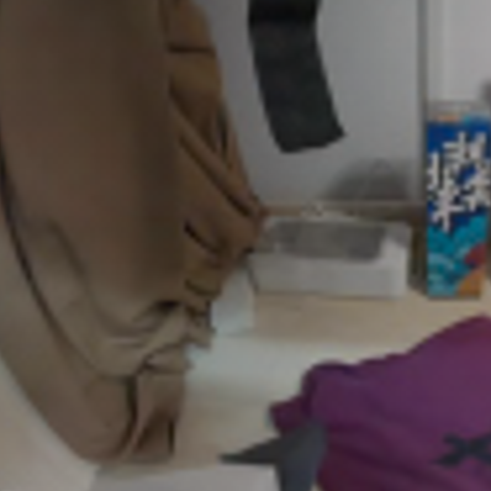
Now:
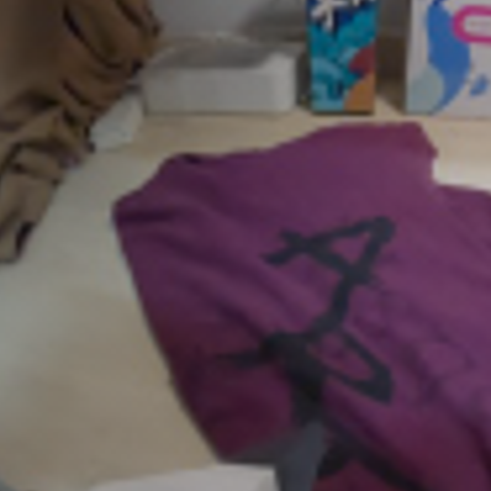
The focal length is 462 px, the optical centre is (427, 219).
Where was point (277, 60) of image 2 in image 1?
[391, 250]
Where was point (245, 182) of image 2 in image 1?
[402, 390]
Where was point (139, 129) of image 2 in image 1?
[256, 309]
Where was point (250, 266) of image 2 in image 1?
[430, 471]
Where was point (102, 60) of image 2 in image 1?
[216, 251]
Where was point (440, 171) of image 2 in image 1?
out of view
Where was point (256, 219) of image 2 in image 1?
[421, 426]
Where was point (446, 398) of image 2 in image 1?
out of view
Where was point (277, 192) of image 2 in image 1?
[432, 399]
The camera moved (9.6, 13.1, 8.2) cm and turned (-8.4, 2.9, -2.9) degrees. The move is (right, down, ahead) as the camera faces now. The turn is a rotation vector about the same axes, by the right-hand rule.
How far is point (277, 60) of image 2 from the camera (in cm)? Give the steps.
Same point in image 1: (391, 250)
Lens distortion: too large to triangulate
Depth by eye ≈ 47.5 cm
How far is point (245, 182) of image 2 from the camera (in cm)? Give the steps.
Same point in image 1: (402, 390)
Lens distortion: too large to triangulate
Depth by eye ≈ 35.8 cm
